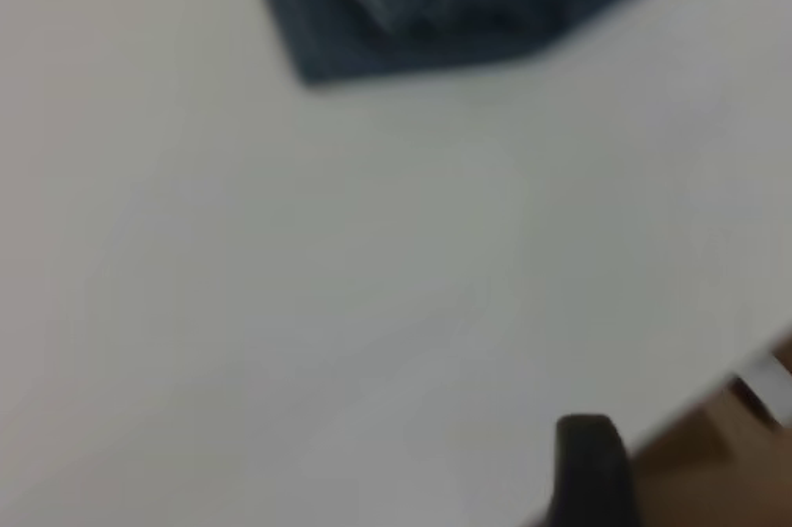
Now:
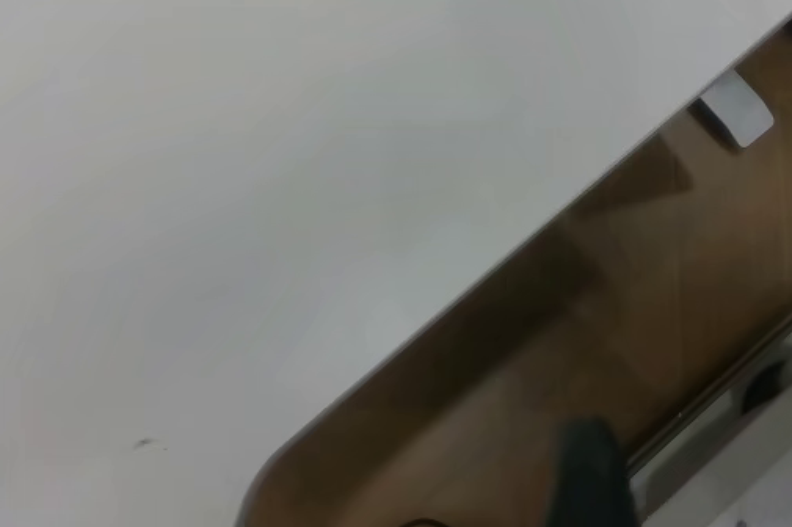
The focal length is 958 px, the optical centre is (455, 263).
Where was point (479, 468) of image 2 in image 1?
out of view
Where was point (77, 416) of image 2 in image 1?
out of view
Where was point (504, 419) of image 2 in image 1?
out of view
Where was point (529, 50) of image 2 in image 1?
[573, 358]
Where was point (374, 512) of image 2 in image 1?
out of view
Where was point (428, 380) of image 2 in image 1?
out of view
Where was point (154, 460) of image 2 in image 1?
out of view
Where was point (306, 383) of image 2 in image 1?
out of view
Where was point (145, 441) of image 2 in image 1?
out of view
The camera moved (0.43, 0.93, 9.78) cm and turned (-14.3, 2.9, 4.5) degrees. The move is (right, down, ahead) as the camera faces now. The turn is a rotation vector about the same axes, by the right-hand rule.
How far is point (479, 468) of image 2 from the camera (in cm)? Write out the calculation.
Match in image 1: out of view, so can't triangulate
Depth ~ 120.9 cm
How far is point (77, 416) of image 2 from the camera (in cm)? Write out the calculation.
Match in image 1: out of view, so can't triangulate
Depth ~ 34.9 cm
